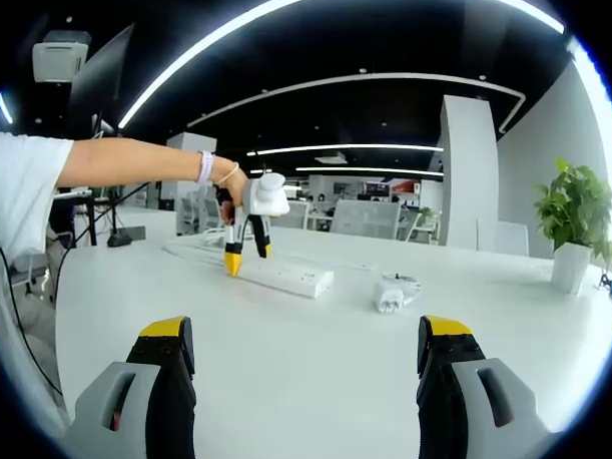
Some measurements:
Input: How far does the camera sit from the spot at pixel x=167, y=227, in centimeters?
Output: 192.5 cm
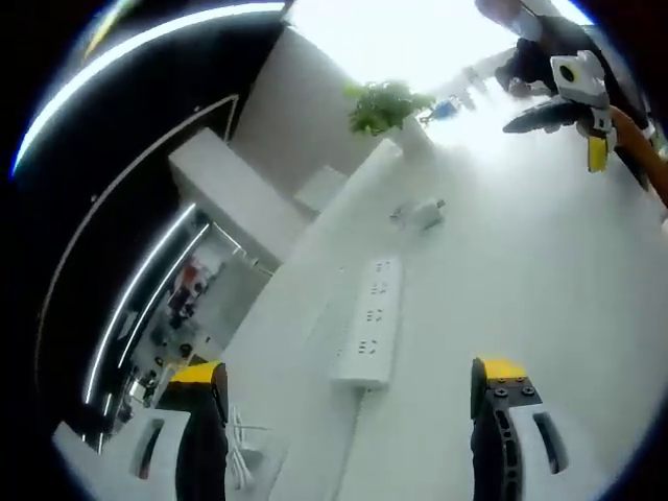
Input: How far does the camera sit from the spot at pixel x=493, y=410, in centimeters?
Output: 5.1 cm
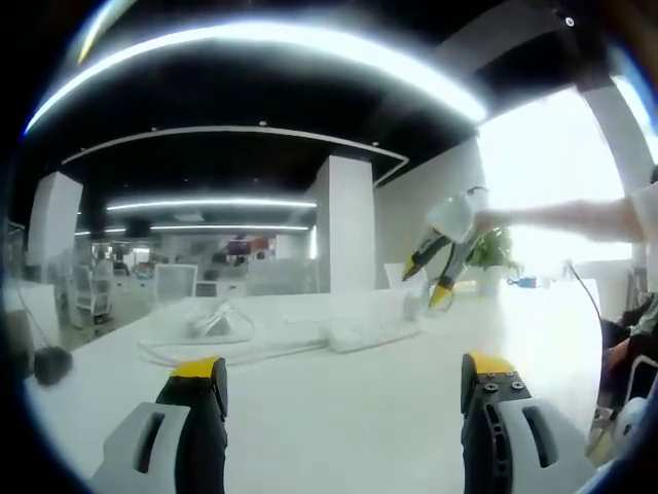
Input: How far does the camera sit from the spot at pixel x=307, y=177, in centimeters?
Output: 376.2 cm
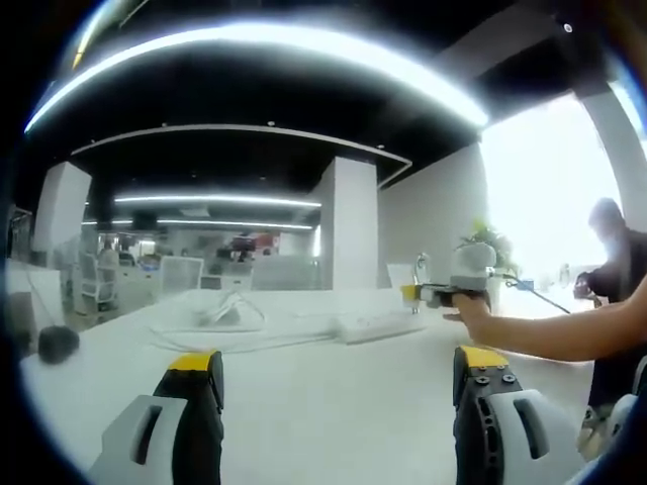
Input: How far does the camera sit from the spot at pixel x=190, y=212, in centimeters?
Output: 410.1 cm
